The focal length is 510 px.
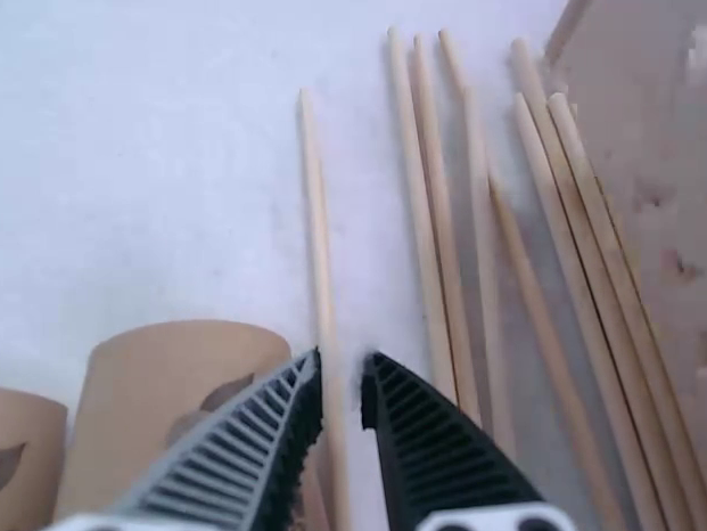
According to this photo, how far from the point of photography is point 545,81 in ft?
0.598

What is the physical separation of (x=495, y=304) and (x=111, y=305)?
134 millimetres

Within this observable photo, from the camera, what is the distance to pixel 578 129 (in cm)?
17.1

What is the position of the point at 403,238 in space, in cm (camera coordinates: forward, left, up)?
(17.2, -1.7, 0.9)

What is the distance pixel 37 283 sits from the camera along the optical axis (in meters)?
0.194

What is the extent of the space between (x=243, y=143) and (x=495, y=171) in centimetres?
9.5

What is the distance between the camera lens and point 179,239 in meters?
0.189

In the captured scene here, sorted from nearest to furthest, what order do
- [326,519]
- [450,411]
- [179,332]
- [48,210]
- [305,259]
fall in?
[450,411], [179,332], [326,519], [305,259], [48,210]

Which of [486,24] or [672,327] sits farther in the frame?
[486,24]

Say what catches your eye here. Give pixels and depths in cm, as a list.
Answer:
- single chopstick (317, 246): 17.7 cm

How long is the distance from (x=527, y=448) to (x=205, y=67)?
18.8 cm

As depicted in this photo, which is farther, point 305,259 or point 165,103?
point 165,103

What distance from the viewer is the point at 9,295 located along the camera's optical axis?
195 millimetres

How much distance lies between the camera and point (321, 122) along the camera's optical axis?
0.195 m

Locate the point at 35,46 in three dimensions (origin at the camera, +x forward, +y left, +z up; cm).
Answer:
(24.1, 14.9, 10.3)

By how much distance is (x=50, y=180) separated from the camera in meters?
0.211

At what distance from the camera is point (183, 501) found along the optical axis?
76mm

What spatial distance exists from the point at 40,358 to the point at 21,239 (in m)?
0.051
